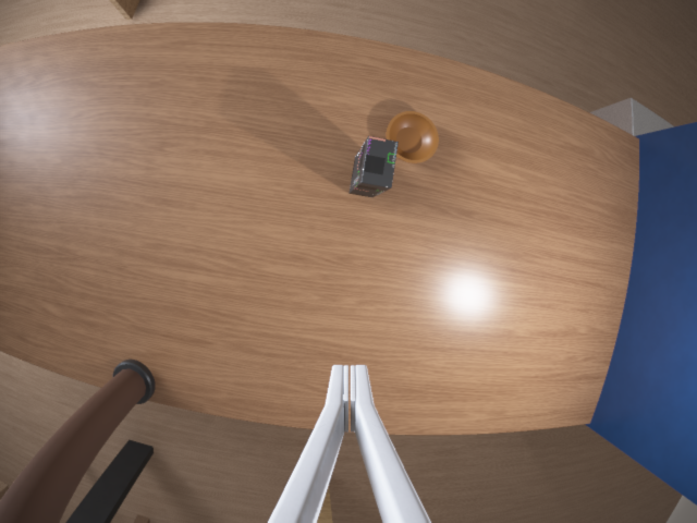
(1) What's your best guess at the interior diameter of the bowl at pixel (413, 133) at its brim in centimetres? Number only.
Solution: 8.3
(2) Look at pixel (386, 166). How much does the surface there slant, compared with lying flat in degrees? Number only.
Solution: 0
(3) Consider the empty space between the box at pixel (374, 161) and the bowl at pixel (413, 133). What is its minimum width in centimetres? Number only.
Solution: 2.2
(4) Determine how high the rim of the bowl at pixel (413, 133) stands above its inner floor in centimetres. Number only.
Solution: 2.4
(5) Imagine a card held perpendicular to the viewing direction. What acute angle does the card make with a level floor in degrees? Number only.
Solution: 8
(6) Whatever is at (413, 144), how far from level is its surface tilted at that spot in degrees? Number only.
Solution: 1
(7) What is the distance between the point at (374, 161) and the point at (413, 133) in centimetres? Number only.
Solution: 19.0
